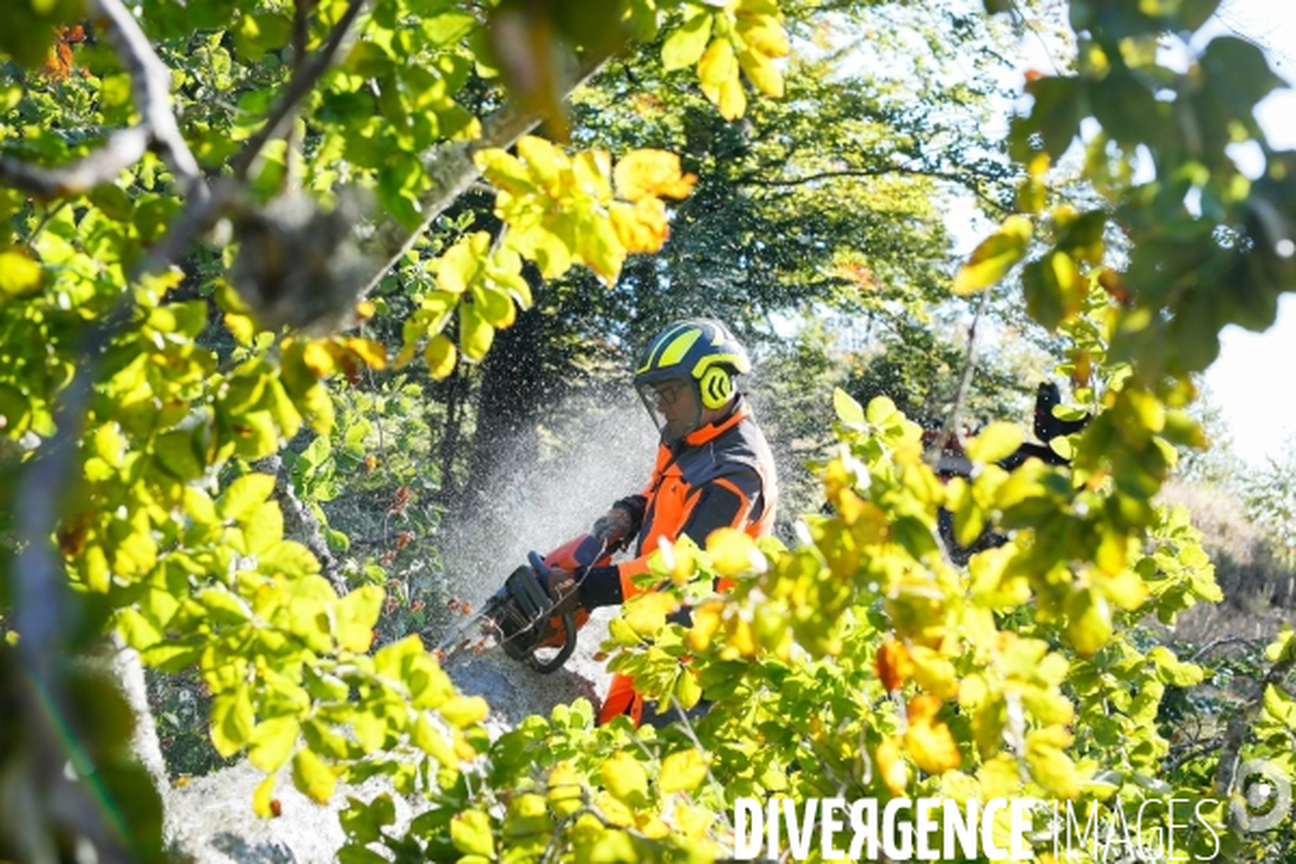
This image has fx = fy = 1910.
Give the depth of the safety helmet at pixel (692, 370) relative to the camera. Give it in cm.

479 centimeters.

How far does the camera sit from the chainsaw at pixel (528, 612) (cm)?

444 centimeters.

How far off is the orange high-visibility jacket at pixel (698, 506) from the chainsaw at pixel (528, 612) (cm)?

48 centimeters.

How distant is the safety helmet at pixel (692, 370) from the worker at pixel (681, 476) (cm)?

28 centimeters.

between the worker at pixel (681, 476) and the spot at pixel (1199, 152) which is further from camera

The worker at pixel (681, 476).

closer to camera: the spot at pixel (912, 493) or the orange high-visibility jacket at pixel (698, 506)?

The spot at pixel (912, 493).

How far off is the spot at pixel (124, 536) from whoever took this picture (cm)?

259 centimeters.

Can you tell how far the spot at pixel (104, 510) is from the camera (cm)?

260 centimeters.

